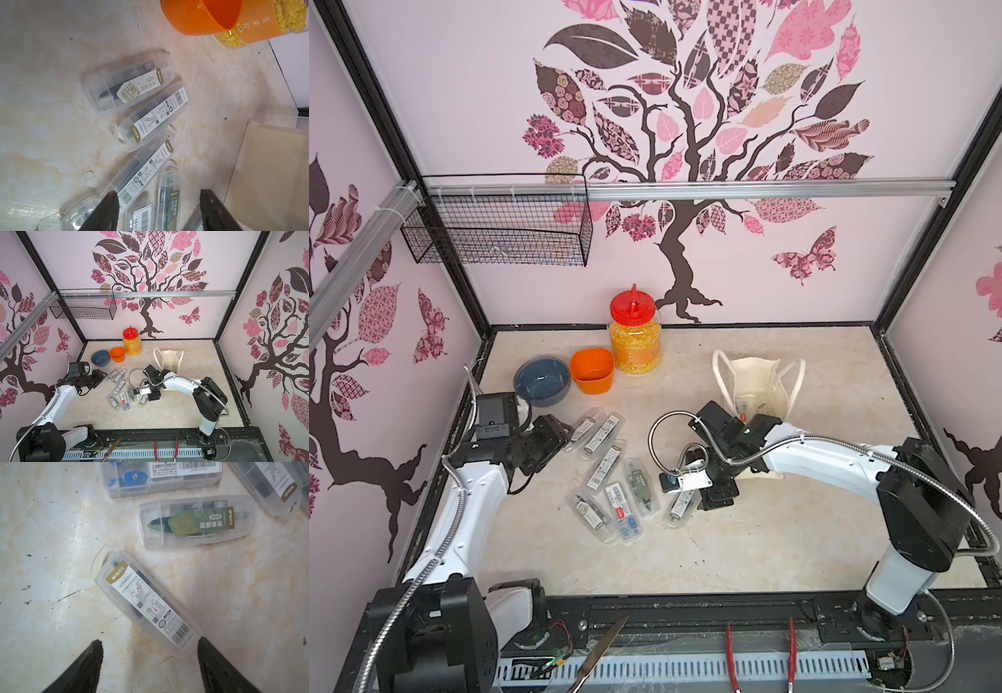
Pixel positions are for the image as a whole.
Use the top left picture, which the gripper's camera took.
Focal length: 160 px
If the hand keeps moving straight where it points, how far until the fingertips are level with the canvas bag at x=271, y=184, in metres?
Roughly 0.178 metres ahead of the tips.

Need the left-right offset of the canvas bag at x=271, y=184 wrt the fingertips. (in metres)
Estimate: 0.250 metres right.

